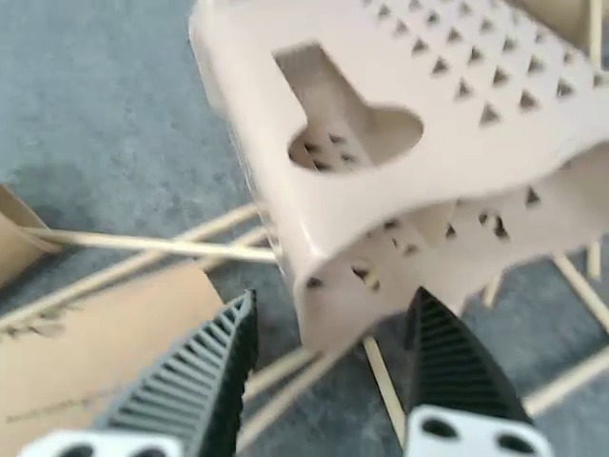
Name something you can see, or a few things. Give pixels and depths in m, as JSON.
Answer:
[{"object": "flattened cup", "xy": [95, 333], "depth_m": 0.152}]

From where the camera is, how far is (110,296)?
0.159m

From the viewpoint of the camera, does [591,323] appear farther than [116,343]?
Yes

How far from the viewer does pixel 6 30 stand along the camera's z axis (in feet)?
1.055

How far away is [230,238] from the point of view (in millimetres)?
224

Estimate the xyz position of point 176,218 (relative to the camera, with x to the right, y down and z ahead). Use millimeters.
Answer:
(-68, -6, 230)

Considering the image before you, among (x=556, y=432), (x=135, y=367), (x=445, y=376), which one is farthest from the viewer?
(x=556, y=432)

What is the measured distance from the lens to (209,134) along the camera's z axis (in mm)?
258

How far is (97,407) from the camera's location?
140mm

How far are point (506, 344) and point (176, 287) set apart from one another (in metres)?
0.146

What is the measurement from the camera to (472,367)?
9.3 centimetres

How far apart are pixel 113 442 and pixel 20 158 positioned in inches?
9.43

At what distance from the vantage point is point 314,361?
0.633ft

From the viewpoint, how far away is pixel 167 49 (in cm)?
29.9

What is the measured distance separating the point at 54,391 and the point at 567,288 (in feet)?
0.715

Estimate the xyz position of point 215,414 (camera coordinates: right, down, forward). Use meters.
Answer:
(-0.017, 0.036, 0.084)

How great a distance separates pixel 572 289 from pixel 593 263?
0.67 inches

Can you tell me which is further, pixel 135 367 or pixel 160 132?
pixel 160 132
